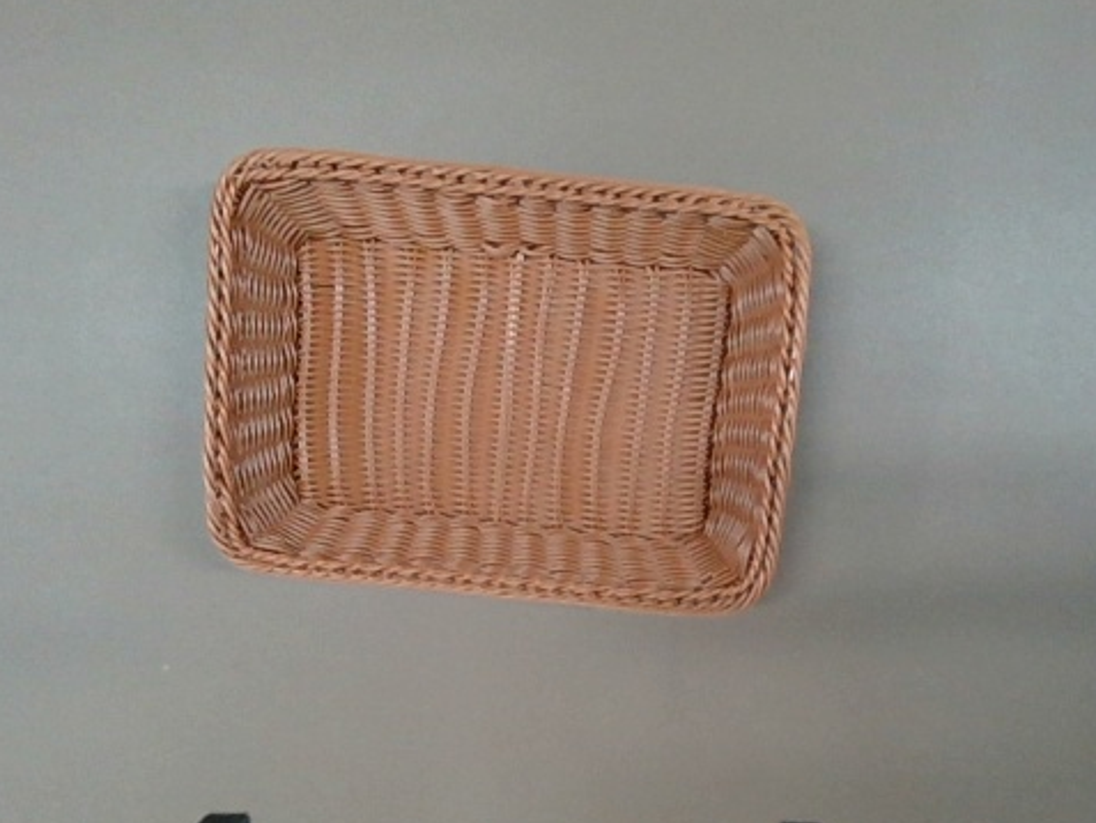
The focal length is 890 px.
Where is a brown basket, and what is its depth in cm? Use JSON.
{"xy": [497, 380], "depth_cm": 57.2}
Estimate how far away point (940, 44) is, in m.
0.544
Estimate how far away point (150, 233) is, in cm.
56.0
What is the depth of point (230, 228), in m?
0.506
